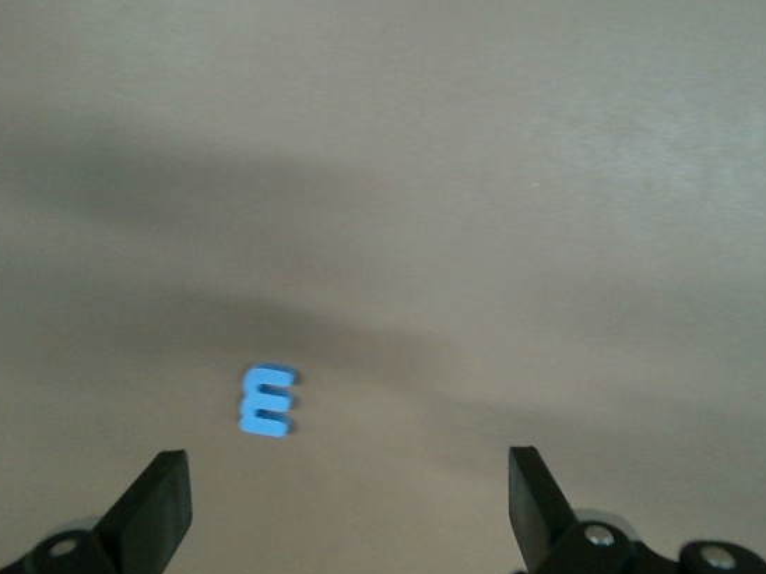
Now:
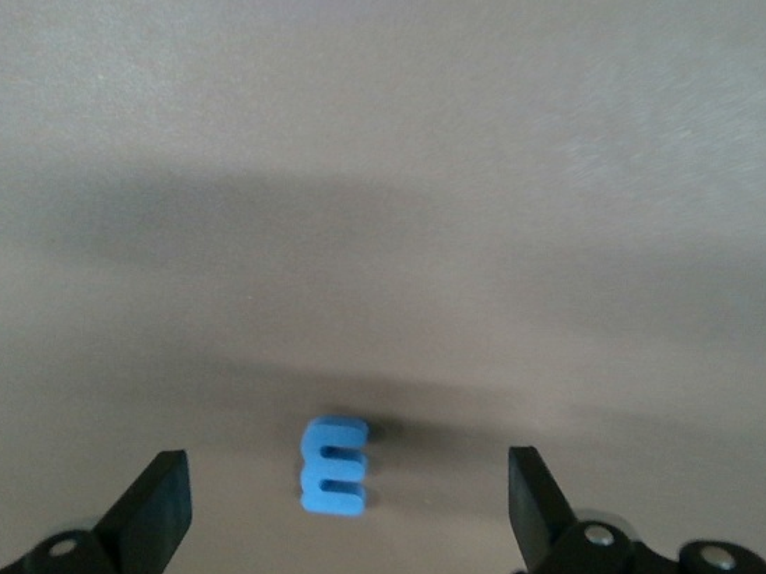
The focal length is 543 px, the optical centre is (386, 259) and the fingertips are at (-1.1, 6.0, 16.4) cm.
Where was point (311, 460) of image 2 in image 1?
[251, 393]
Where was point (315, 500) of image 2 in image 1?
[250, 423]
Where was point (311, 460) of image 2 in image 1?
[251, 393]
